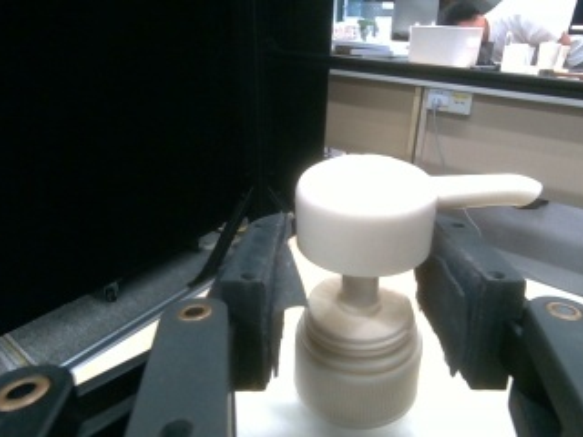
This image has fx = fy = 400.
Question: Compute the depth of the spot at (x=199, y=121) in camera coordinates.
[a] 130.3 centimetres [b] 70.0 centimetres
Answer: a

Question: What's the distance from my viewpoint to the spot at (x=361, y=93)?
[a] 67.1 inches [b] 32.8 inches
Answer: a

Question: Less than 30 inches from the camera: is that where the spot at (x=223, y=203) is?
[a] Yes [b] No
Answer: b

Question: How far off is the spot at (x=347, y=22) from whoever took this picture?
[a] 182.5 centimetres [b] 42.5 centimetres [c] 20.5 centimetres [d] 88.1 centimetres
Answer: a

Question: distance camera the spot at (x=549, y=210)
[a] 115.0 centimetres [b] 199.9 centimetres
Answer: b

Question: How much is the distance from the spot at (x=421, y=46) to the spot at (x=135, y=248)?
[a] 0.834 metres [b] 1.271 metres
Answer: b

